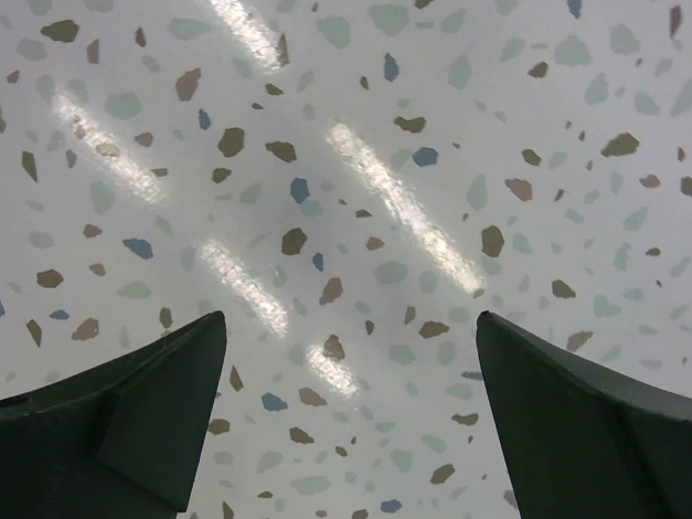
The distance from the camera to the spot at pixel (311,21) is 0.255 metres.
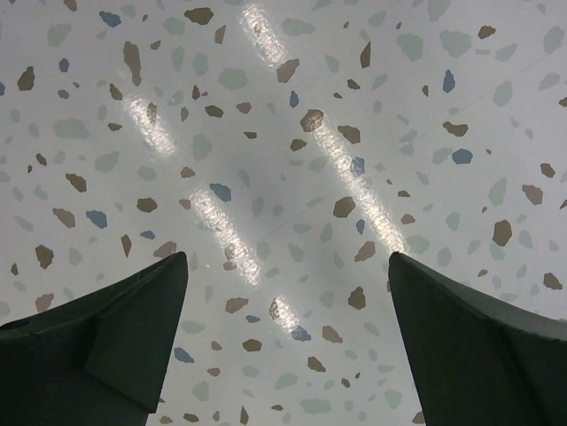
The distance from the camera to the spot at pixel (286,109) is 0.262 metres.
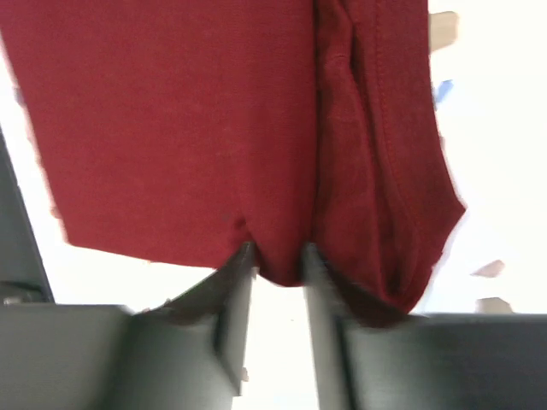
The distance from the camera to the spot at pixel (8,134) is 0.261 metres.
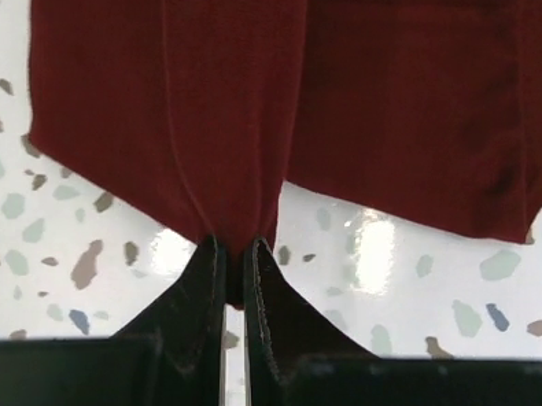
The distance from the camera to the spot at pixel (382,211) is 0.264 metres.
